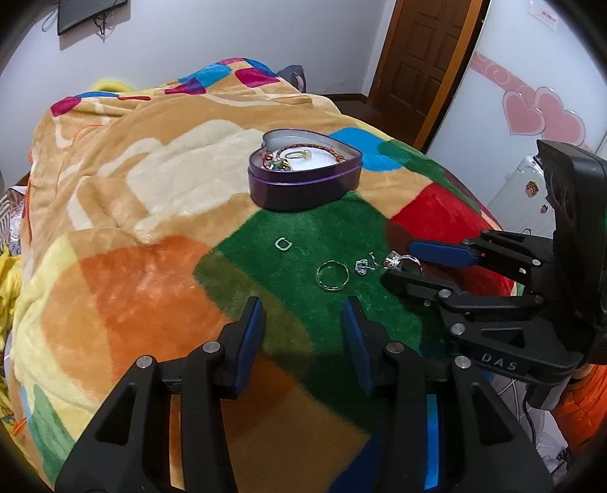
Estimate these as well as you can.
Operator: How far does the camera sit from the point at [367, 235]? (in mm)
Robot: That's 178 mm.
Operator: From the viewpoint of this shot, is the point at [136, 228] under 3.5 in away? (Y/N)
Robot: N
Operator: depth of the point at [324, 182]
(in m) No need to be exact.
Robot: Around 0.17 m.
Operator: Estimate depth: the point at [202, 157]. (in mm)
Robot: Roughly 227 mm.
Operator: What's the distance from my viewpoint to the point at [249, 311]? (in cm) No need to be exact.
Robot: Its depth is about 11 cm.
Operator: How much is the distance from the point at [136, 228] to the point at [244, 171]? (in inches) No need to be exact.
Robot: ~5 in
